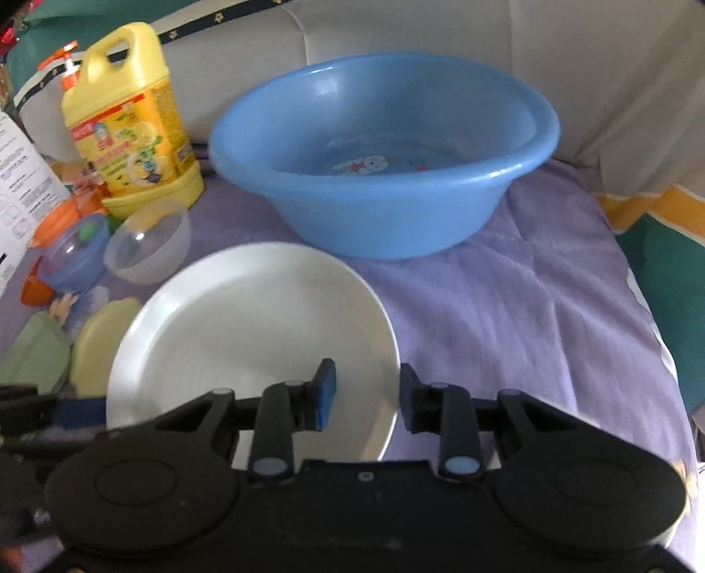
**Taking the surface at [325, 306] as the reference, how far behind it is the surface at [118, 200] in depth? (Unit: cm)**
11.9 cm

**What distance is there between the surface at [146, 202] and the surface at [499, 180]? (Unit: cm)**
35.2 cm

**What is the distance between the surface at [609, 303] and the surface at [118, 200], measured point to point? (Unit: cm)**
50.9 cm

